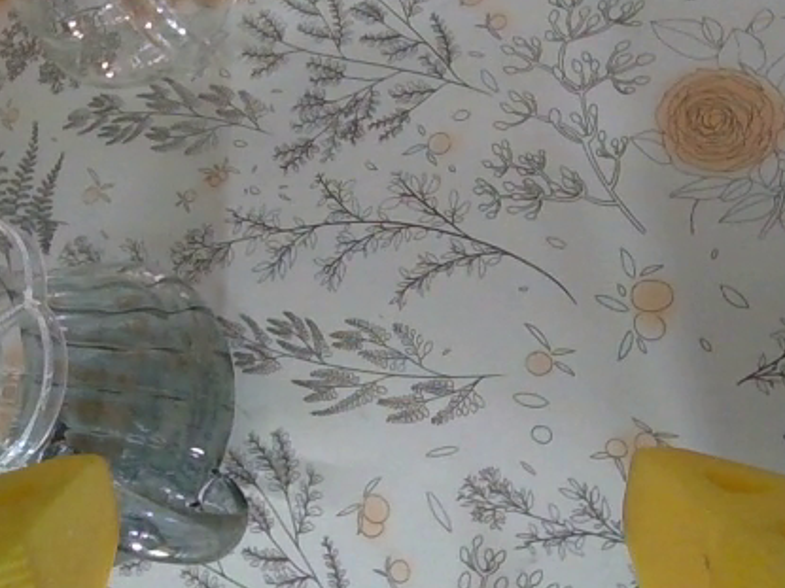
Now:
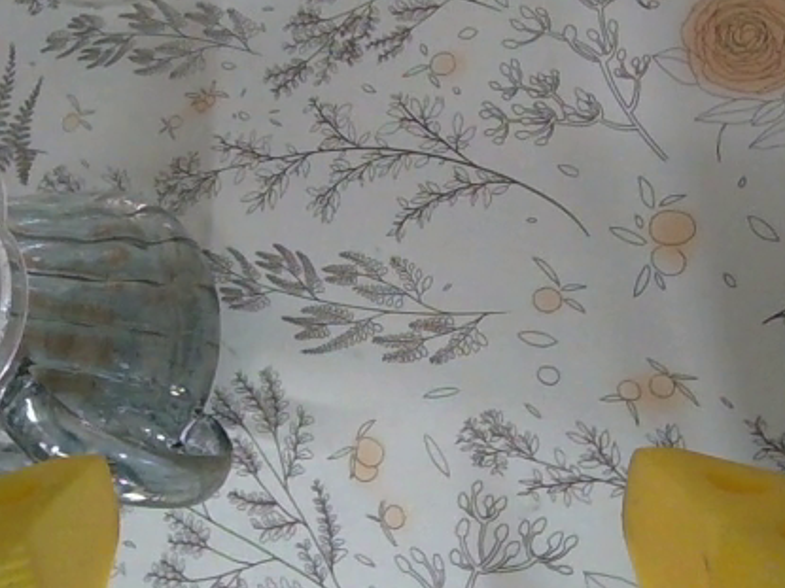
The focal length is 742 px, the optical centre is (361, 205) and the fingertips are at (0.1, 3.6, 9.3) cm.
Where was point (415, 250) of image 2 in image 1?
[415, 317]
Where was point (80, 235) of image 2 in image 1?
[105, 306]
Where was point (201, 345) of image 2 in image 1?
[217, 408]
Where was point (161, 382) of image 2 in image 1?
[180, 445]
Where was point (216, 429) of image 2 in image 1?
[232, 488]
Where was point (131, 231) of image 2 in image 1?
[152, 302]
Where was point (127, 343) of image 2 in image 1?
[148, 407]
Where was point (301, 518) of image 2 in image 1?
[312, 574]
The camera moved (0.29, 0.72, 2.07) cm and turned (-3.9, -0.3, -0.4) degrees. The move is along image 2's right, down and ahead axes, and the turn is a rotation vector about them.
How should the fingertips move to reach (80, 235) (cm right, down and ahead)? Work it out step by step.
Match in image 1: (105, 306)
Lens distortion: small
Without the rotation = (105, 306) rotated by (3.9, 0.3, 0.4) degrees = (111, 253)
Parallax in x = 111 - 80 = 31 px
Pixels from centre = 111 - 361 = -250 px
Depth = (focal length * move right - pixels from centre * move ahead) / parallax = (742 * 0.29 - (-250) * 2.07) / 31 = (215.18 - (-517.5)) / 31 = 732.68 / 31 = 23.6 cm
Right of the camera = (x - centre x) * depth / focal length = (80 - 361) * 23.6 / 742 = -8.9 cm
Down from the camera = (y - centre y) * depth / focal length = (235 - 205) * 23.6 / 742 = 1.0 cm
From the fingertips = (right, down, depth) - fingertips = (-8.9, 1.0, 23.6) - (0.1, 3.6, 9.3) = (-9.0, -2.6, 14.3) cm
Between the fingers? no
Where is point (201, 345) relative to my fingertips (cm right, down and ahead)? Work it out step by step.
Match in image 1: (217, 408)
Lens distortion: small
Without the rotation = (217, 408) rotated by (3.9, 0.3, 0.4) degrees = (222, 353)
Parallax in x = 222 - 201 = 21 px
Pixels from centre = 222 - 361 = -139 px
Depth = (focal length * move right - pixels from centre * move ahead) / parallax = (742 * 0.29 - (-139) * 2.07) / 21 = (215.18 - (-287.73)) / 21 = 502.91 / 21 = 23.9 cm
Right of the camera = (x - centre x) * depth / focal length = (201 - 361) * 23.9 / 742 = -5.2 cm
Down from the camera = (y - centre y) * depth / focal length = (345 - 205) * 23.9 / 742 = 4.5 cm
From the fingertips = (right, down, depth) - fingertips = (-5.2, 4.5, 23.9) - (0.1, 3.6, 9.3) = (-5.3, 0.9, 14.6) cm
Between the fingers? no
